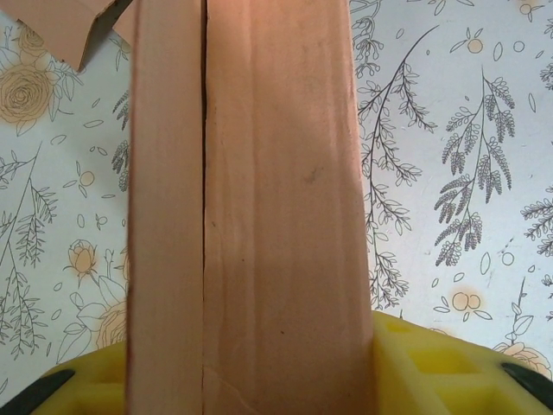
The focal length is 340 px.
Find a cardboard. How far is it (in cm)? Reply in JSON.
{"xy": [287, 309], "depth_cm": 6.8}
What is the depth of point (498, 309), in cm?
16.5
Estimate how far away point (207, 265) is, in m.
0.069
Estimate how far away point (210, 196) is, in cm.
7.1
